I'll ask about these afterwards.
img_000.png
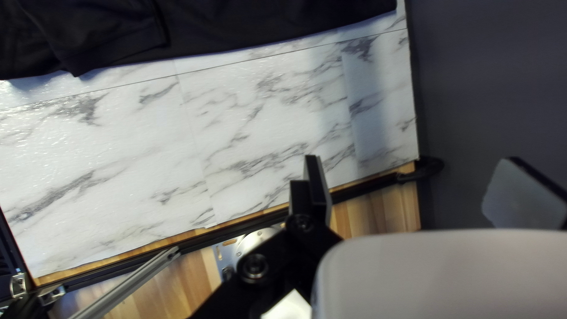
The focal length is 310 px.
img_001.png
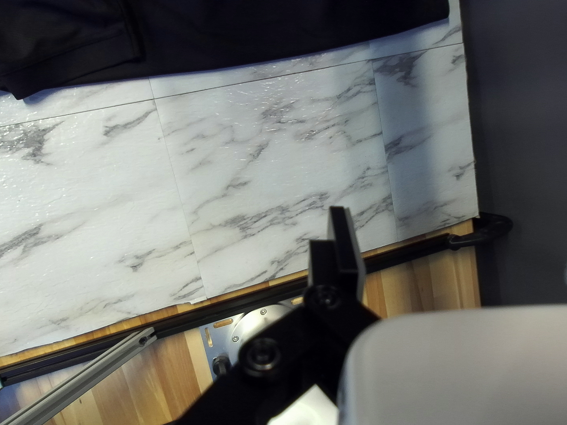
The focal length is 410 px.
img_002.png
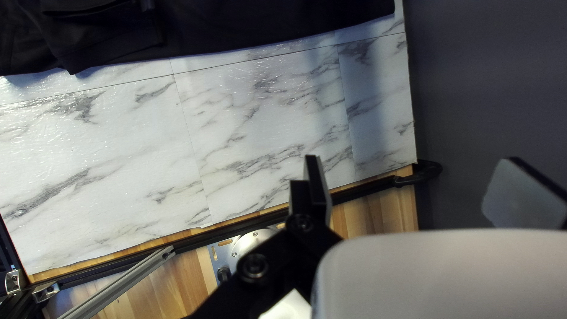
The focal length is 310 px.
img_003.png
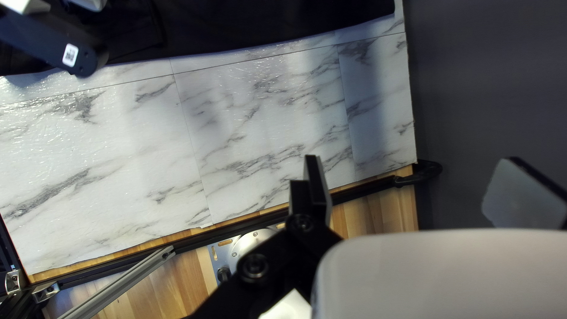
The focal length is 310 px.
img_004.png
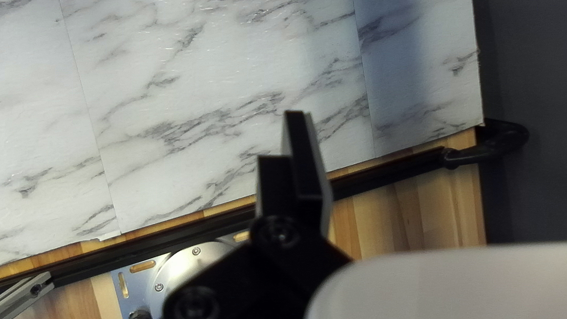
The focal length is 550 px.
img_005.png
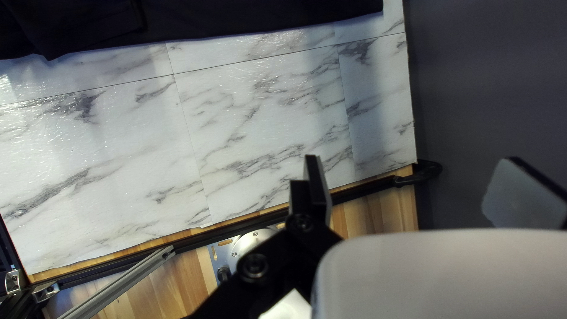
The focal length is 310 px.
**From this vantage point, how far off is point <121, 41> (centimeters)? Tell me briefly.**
Along the camera's viewing axis, point <121, 41> is 48.3 cm out.

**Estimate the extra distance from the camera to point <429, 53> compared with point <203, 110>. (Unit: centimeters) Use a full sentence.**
Seen from the camera, point <429, 53> lies further off than point <203, 110> by about 8.2 cm.

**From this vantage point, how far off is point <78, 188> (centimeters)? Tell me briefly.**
Point <78, 188> appears at a camera distance of 50.6 cm.

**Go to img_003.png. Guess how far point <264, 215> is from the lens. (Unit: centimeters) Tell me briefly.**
Measured from the camera, point <264, 215> is 60.9 cm away.

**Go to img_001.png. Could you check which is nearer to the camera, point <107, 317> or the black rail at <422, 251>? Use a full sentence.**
Of point <107, 317> and the black rail at <422, 251>, the one in front from the camera's view is point <107, 317>.

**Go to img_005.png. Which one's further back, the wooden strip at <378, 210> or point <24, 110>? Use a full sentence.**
Of the two, the wooden strip at <378, 210> and point <24, 110>, the farther is the wooden strip at <378, 210>.

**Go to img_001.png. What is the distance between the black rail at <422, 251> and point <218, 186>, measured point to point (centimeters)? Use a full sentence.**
The estimated distance from point <218, 186> to the black rail at <422, 251> is 33.8 cm.

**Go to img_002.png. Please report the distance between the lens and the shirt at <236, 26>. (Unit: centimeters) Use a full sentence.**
The distance between the camera and the shirt at <236, 26> comes out to 52.9 cm.

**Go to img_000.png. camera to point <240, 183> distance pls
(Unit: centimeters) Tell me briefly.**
The distance from the camera to point <240, 183> is 58.3 cm.

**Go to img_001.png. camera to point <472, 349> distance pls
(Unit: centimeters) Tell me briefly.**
Measured from the camera, point <472, 349> is 7.2 cm away.

